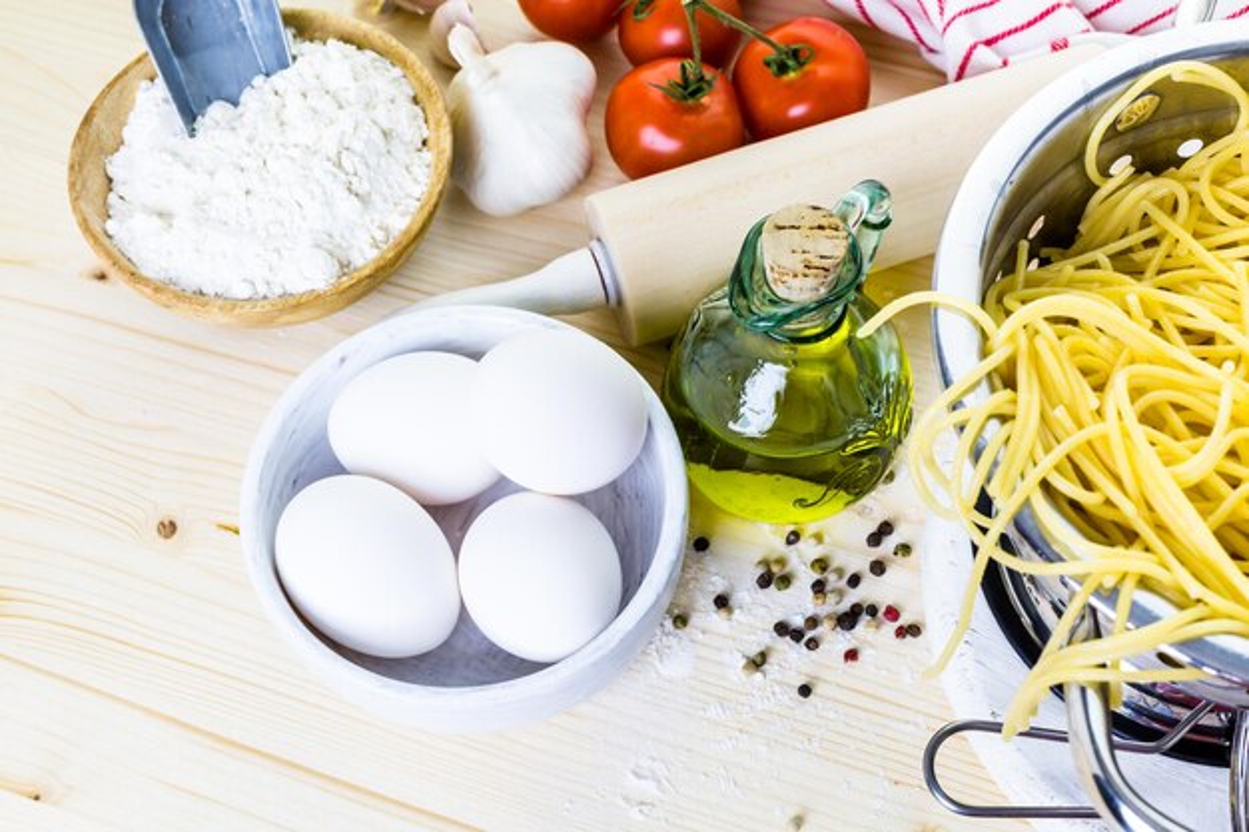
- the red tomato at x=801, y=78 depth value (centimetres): 64.4
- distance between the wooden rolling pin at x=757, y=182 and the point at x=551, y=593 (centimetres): 15.7
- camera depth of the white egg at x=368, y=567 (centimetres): 53.8
